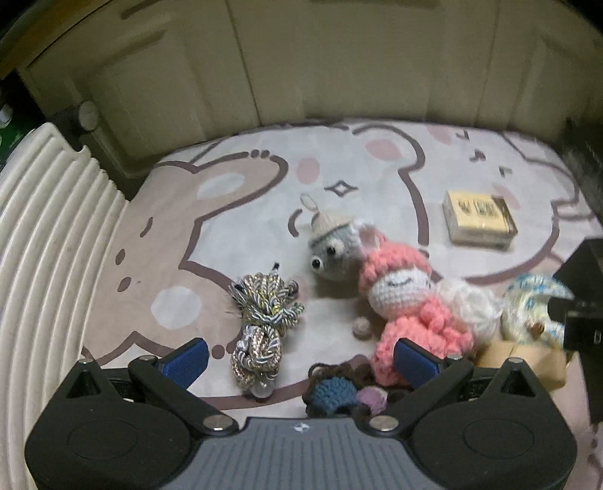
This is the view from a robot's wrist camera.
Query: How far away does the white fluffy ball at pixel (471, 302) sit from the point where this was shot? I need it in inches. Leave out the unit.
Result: 6.3
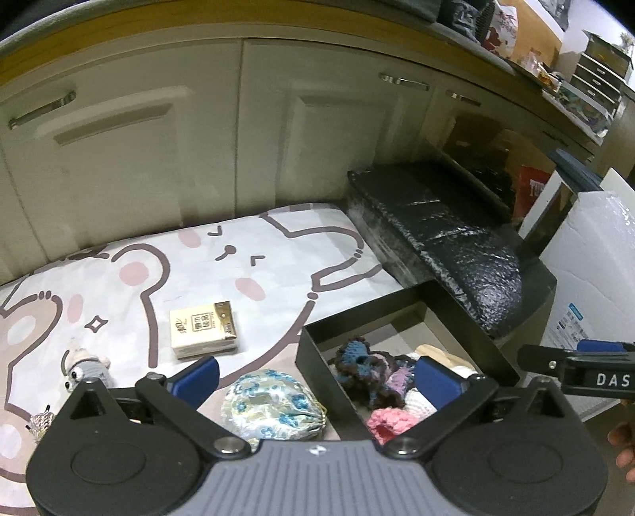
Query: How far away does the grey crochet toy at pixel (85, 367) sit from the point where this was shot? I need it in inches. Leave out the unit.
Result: 8.9
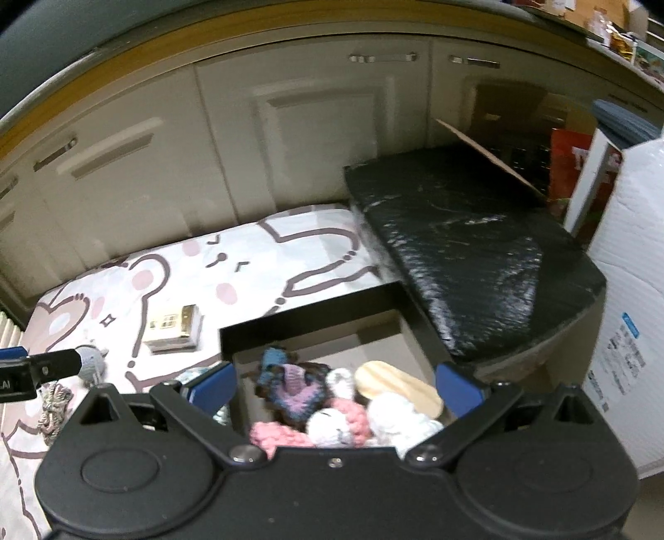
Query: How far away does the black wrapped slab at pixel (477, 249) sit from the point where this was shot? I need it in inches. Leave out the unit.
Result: 12.8
